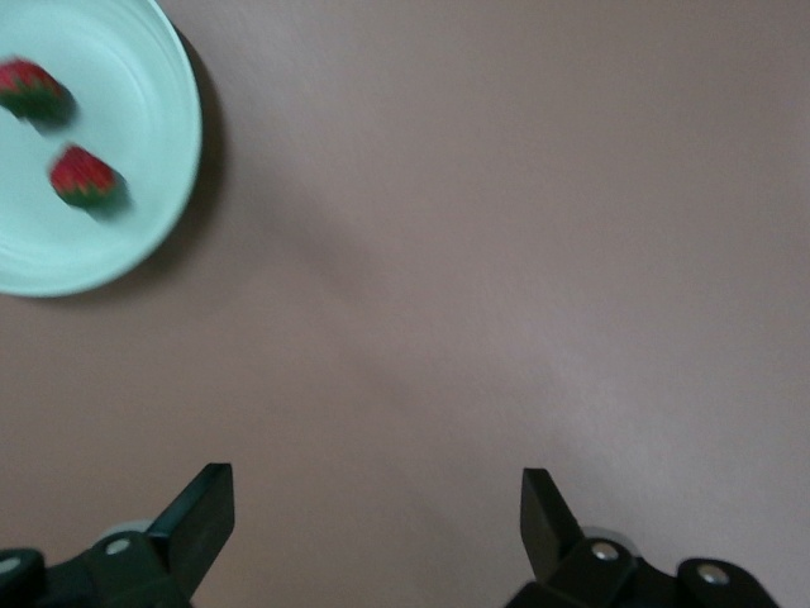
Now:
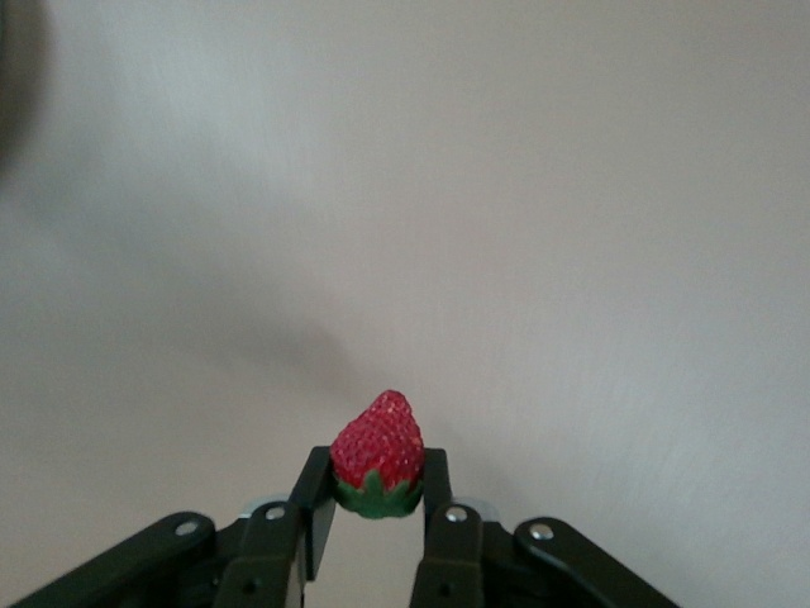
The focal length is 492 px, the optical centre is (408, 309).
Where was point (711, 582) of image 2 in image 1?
out of view
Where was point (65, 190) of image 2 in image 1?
[226, 287]
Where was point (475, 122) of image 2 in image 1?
[554, 286]
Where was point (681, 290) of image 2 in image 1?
[677, 432]
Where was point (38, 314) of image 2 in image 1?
[195, 379]
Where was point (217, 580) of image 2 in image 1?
on the gripper
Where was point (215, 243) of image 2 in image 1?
[340, 347]
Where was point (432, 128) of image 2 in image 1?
[521, 285]
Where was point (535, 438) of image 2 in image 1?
hidden
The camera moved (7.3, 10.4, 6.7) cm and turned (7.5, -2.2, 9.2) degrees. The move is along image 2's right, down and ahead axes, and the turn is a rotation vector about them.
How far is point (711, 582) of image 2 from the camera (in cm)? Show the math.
Match in image 1: out of view, so can't triangulate
Depth by eye ≈ 25.1 cm
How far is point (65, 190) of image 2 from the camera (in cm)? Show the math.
Match in image 1: (226, 287)
Lens distortion: small
Corrected for the turn = (226, 287) rotated by (-7.5, 2.2, -9.2) degrees = (250, 379)
Parallax in y = 379 - 190 = 189 px
Pixels from centre = 379 - 309 = 70 px
Depth = (focal length × move down - pixels from centre × move ahead) / parallax = (492 × 10.4 - 70 × 6.7) / 189 = (5116.8 - 469) / 189 = 4647.8 / 189 = 24.6 cm
